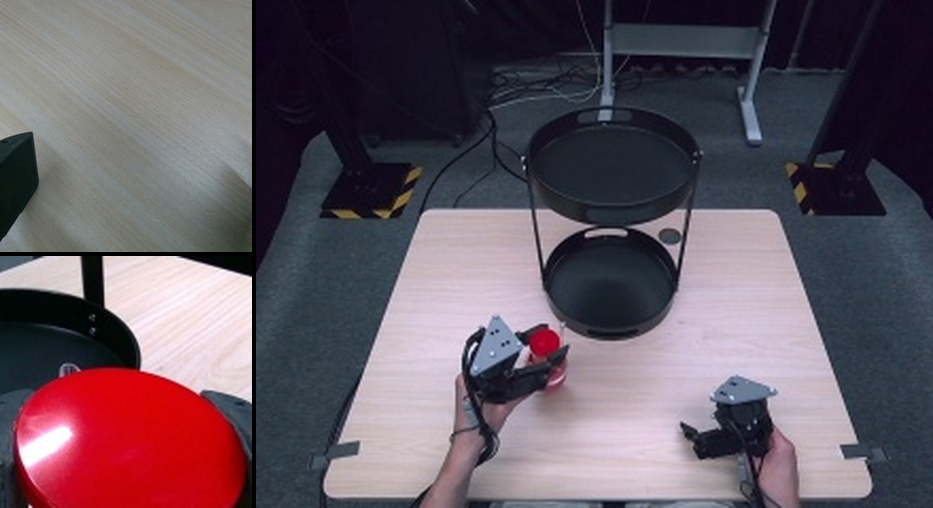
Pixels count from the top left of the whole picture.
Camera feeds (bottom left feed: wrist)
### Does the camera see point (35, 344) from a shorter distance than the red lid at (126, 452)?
No

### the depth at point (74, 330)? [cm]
About 42.4 centimeters

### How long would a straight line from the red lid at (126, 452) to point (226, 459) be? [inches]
About 0.8 inches

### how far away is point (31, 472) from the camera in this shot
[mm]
About 73 millimeters

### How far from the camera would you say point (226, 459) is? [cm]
About 8.3 centimeters

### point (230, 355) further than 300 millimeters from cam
Yes

